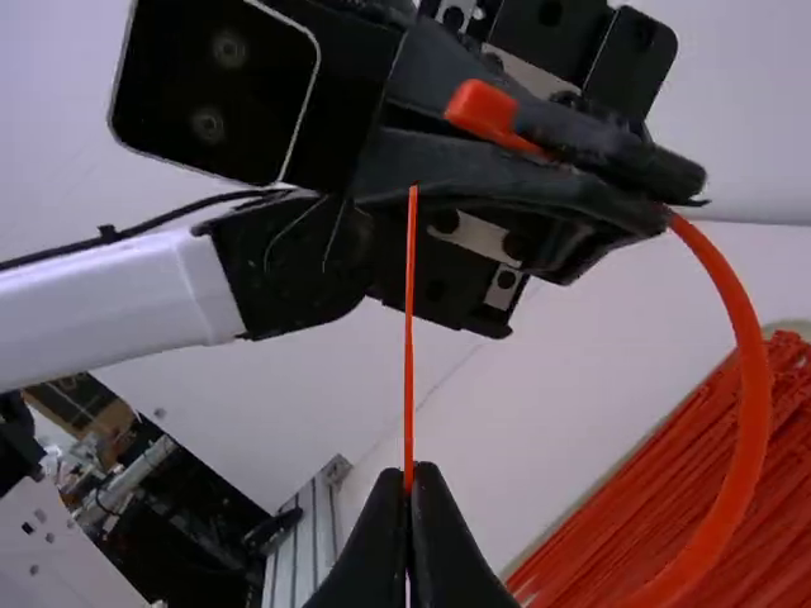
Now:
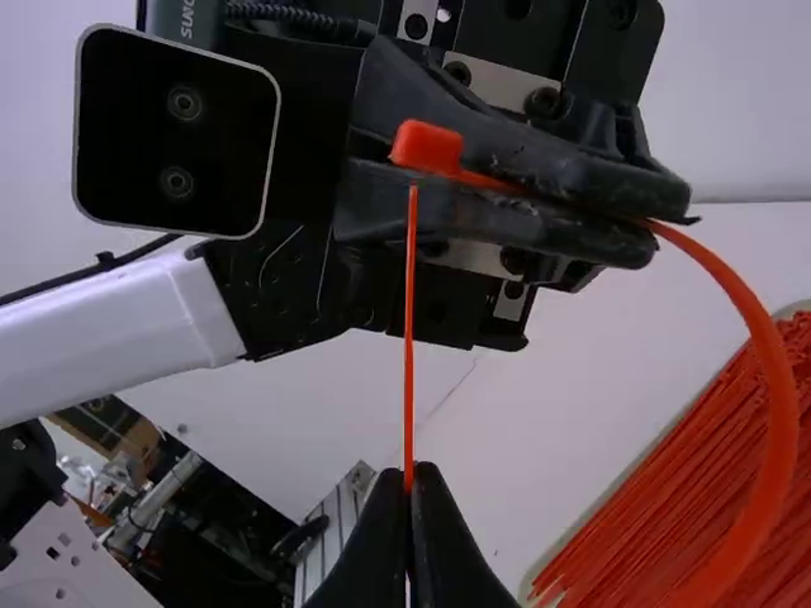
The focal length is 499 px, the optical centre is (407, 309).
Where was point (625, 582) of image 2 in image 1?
[595, 586]
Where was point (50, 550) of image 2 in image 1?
[25, 525]
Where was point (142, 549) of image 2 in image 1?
[108, 532]
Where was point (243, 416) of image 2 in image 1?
[223, 402]
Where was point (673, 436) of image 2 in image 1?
[650, 446]
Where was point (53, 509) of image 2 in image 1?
[30, 485]
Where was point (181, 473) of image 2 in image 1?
[153, 457]
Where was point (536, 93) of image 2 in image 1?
[558, 94]
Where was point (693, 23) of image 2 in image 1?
[696, 42]
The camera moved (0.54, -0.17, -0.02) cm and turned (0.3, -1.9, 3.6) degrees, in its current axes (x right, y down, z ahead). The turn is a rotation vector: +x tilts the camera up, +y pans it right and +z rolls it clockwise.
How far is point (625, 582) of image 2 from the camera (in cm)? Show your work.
In image 1: (595, 586)
Lens distortion: small
With the camera's turn undone = (595, 586) rotated by (-0.3, 1.9, -3.6) degrees = (632, 580)
Parallax in x = 632 - 625 = 7 px, too small to triangulate
Depth by eye: about 38.0 cm
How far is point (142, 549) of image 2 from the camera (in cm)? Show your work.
In image 1: (108, 532)
Lens distortion: small
With the camera's turn undone = (108, 532) rotated by (-0.3, 1.9, -3.6) degrees = (144, 549)
Parallax in x = 144 - 142 = 2 px, too small to triangulate
Depth by eye: about 188.9 cm
